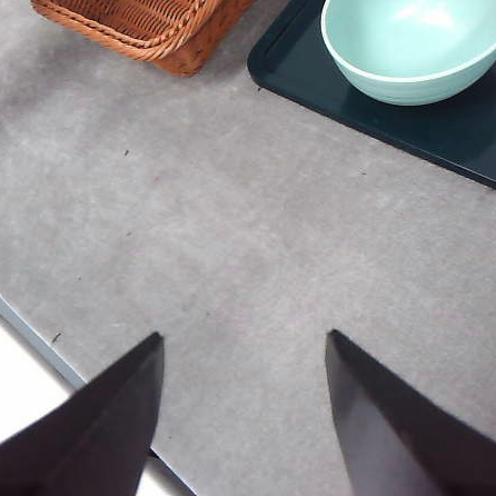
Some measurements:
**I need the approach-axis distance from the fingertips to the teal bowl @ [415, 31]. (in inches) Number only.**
11.6

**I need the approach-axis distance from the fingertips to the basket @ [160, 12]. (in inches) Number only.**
16.0

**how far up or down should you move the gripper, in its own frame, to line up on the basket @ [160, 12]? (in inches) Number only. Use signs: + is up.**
3.5

